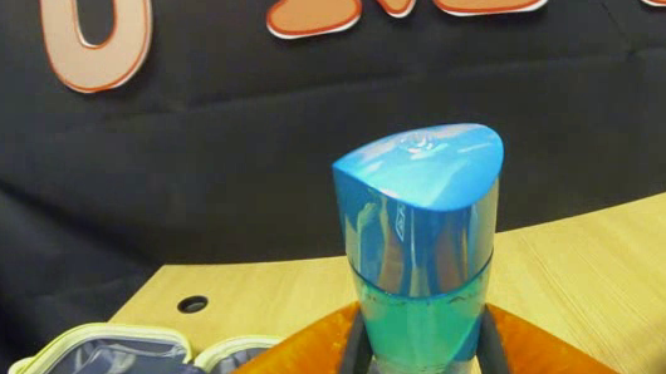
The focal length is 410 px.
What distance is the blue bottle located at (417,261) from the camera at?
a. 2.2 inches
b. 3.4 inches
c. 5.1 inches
b.
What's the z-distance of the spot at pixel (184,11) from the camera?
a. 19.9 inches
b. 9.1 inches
a.
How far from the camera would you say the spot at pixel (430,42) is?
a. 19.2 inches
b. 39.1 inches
a.
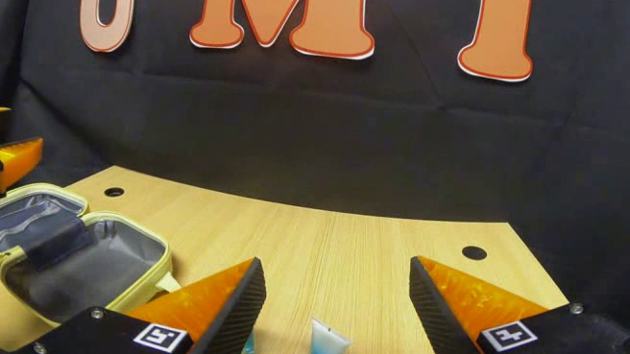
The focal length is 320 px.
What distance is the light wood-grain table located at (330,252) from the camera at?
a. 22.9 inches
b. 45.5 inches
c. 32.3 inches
a.
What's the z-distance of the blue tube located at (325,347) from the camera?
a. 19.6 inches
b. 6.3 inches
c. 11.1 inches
c.
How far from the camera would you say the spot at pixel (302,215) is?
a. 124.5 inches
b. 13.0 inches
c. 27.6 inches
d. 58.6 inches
c.
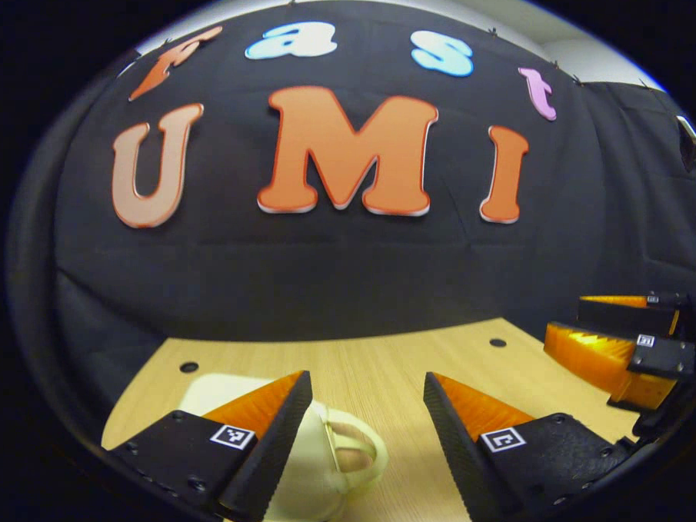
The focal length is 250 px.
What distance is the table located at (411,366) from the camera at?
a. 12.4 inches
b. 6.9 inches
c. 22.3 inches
c.
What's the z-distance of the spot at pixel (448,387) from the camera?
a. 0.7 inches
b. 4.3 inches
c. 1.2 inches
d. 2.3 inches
b.
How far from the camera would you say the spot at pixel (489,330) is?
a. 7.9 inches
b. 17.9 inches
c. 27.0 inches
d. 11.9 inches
c.
